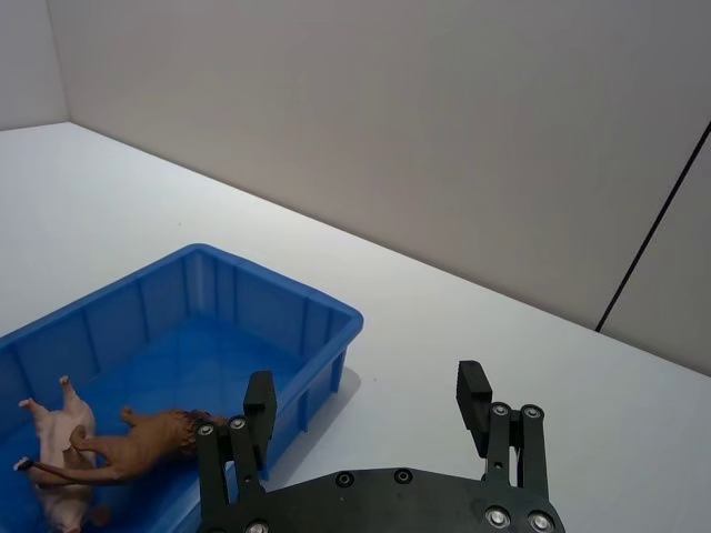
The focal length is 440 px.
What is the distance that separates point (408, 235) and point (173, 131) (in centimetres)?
43.7

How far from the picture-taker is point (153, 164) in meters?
0.722

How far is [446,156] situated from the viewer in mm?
512

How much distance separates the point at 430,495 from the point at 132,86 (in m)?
0.814

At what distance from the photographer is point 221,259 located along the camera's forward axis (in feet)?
1.282

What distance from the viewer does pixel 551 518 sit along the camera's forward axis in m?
0.101

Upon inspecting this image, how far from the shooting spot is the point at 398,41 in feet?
1.593

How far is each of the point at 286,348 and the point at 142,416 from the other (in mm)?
141

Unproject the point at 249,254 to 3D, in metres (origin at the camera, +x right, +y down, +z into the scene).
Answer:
(-0.126, -0.015, 0.534)

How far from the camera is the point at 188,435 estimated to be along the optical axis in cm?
28.4

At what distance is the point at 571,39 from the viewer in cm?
40.6

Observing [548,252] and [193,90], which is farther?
[193,90]

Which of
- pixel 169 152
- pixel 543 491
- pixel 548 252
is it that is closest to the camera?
pixel 543 491

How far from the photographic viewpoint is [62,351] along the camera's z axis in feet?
0.999

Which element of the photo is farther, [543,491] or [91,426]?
[91,426]

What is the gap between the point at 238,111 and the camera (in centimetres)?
63.8

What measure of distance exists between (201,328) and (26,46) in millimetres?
698

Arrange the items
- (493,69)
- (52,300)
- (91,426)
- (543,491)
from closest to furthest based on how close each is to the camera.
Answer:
(543,491) → (91,426) → (52,300) → (493,69)

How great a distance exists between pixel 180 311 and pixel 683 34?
19.69 inches

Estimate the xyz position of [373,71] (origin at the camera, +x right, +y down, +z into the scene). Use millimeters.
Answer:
(24, -231, 514)

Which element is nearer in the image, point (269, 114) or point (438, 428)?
point (438, 428)

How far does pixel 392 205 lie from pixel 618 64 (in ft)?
0.924

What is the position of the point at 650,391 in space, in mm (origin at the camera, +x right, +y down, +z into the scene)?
(292, 122, 425)
